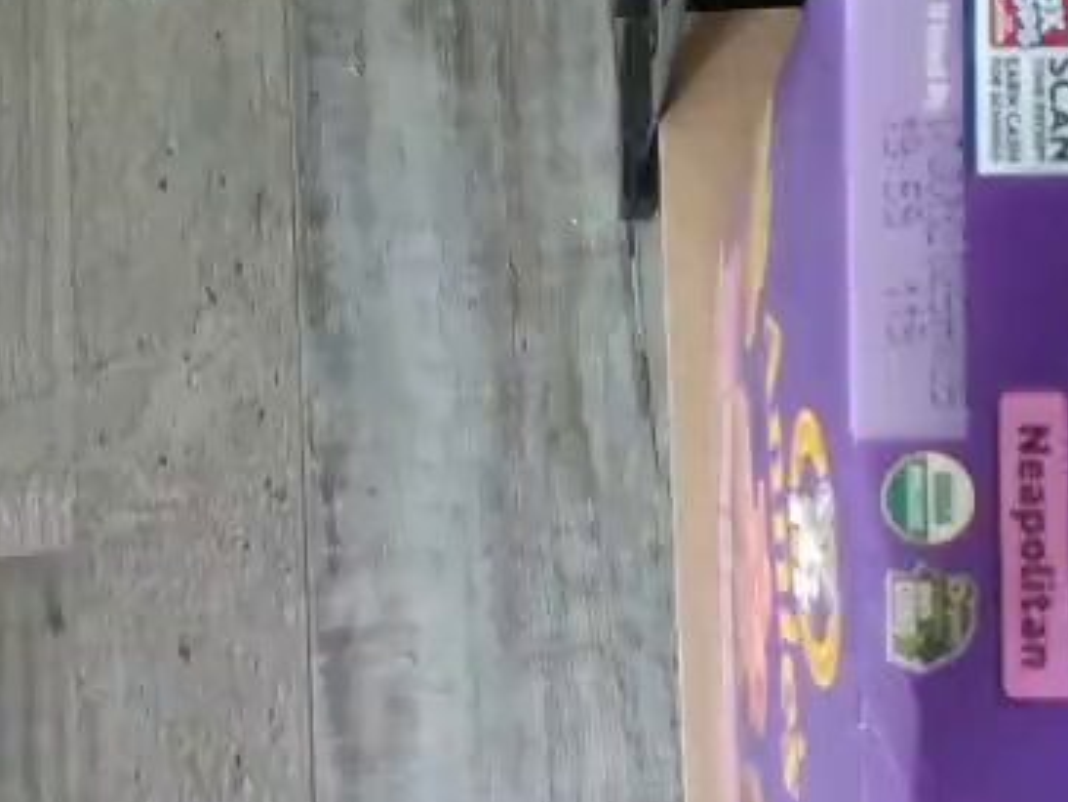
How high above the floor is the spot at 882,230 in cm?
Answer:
27.5 centimeters.
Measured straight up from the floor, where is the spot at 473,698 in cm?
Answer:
0.0 centimeters.
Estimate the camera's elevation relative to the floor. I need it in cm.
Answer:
45.7 centimeters.
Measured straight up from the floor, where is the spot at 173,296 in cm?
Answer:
0.0 centimeters.
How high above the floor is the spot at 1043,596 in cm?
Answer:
27.6 centimeters.
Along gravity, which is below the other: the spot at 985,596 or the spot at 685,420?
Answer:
The spot at 685,420.
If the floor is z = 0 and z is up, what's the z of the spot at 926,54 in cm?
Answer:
27.6 centimeters.
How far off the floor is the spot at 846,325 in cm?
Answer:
27.2 centimeters.
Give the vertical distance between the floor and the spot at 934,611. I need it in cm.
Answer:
27.6 centimeters.
